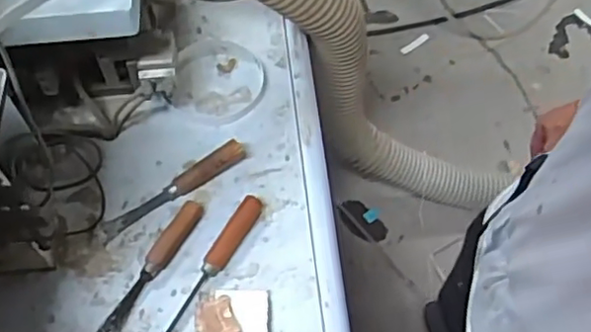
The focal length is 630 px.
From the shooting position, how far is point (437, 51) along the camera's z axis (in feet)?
6.022

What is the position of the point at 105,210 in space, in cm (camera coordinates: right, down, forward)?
(-28.8, 6.8, 94.9)

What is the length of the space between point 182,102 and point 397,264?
714mm

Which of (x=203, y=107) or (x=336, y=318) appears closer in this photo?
(x=336, y=318)

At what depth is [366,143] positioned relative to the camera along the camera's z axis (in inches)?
56.68

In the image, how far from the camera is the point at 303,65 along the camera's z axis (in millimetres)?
1093

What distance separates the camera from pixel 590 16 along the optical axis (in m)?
1.888

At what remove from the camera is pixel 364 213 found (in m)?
1.571

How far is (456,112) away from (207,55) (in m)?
0.878

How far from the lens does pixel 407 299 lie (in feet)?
4.754

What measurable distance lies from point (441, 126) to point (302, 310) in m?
0.975

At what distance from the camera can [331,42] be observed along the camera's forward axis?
118.1 centimetres

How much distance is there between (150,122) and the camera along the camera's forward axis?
103.1 cm

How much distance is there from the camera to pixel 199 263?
90.4cm

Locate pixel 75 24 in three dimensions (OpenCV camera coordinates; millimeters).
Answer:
(-283, -182, 808)

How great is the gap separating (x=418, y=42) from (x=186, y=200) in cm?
113.2

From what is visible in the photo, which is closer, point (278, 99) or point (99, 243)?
point (99, 243)

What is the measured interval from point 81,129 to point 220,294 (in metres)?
0.353

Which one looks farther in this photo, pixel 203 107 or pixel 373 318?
pixel 373 318

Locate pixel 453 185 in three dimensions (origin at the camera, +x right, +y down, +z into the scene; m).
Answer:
(0.387, 0.047, 1.541)

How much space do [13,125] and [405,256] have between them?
3.025 feet

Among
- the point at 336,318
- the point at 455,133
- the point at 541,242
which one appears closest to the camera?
the point at 541,242

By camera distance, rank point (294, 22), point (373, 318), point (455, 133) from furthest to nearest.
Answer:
point (455, 133)
point (373, 318)
point (294, 22)
